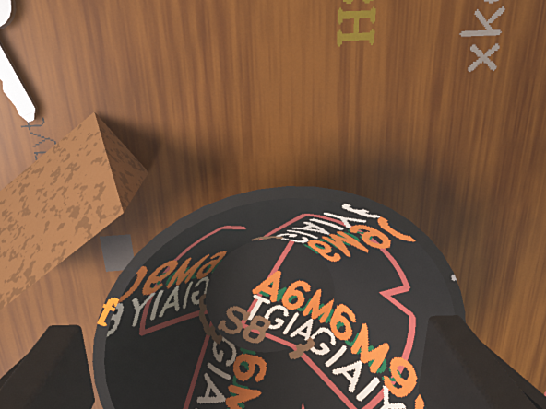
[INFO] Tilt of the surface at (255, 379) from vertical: 35°
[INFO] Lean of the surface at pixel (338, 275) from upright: 35°
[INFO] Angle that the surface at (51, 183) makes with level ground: 59°
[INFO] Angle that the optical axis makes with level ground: 71°
